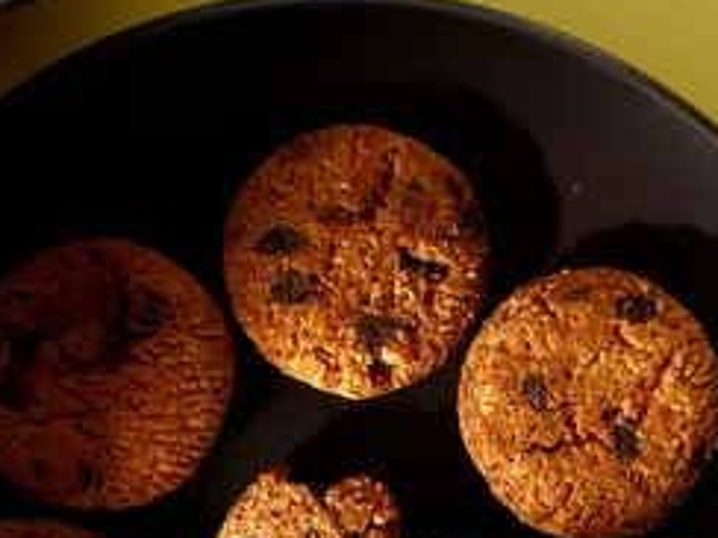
The chocolate chip cookie at x=357, y=260 has a depth from the camera of 50cm.
From where the picture was taken, the spot at x=342, y=465 is about 51cm away.
The spot at x=198, y=251 lies at roughly 51cm from the camera.
